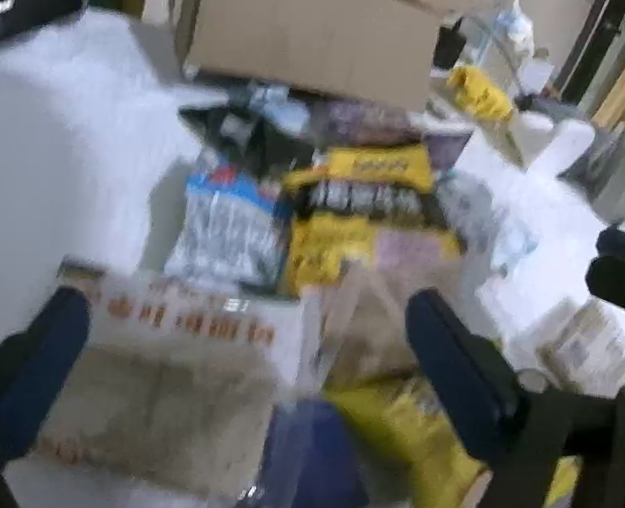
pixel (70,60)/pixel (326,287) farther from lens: pixel (70,60)
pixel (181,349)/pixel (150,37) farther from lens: pixel (150,37)
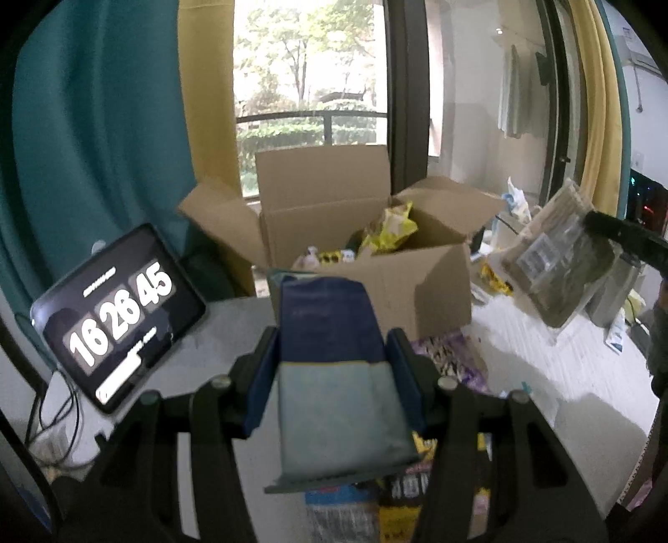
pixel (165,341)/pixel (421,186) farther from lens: pixel (421,186)
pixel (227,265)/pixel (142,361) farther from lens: pixel (227,265)
